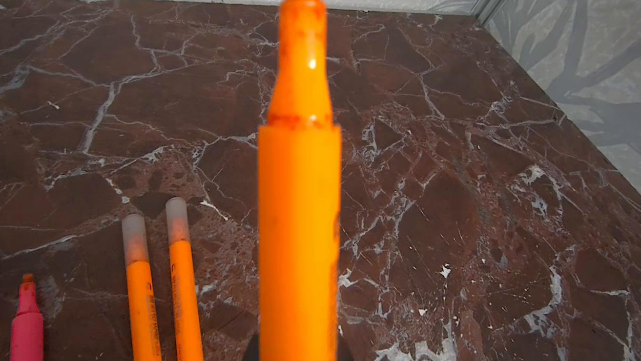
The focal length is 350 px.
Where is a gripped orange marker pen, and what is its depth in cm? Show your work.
Position in the image: (300, 225)
Opposite edges: (259, 212), (339, 212)
Size in the image = 339 - 259 = 80 px
Real size ≈ 1.4 cm
Distance from the camera = focal length * real size / size in the image = 350 * 1.4 / 80 = 6.1 cm
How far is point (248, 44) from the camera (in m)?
0.433
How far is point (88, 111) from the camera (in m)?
0.312
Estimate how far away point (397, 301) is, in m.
0.295
